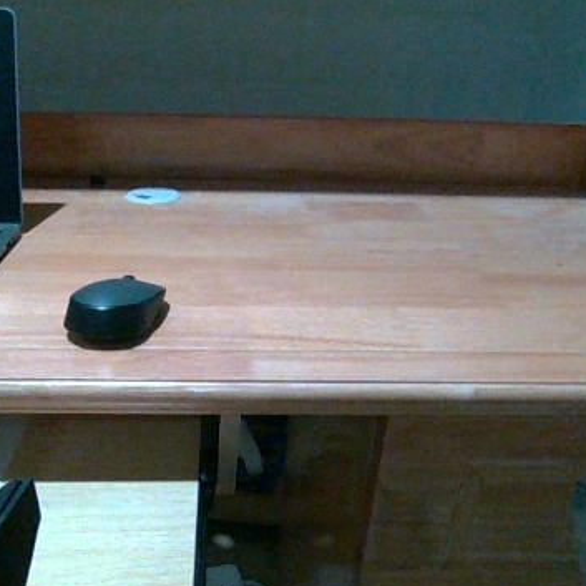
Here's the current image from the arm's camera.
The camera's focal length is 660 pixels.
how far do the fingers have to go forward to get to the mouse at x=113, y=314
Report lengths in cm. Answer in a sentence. Ignoring sideways offset, the mouse at x=113, y=314 is ahead of the fingertips along the gripper's axis by 31.7 centimetres.
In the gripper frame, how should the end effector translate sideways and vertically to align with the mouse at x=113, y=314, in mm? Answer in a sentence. Aligning the claw with the mouse at x=113, y=314 in the end effector's frame takes 89 millimetres left and 129 millimetres down.
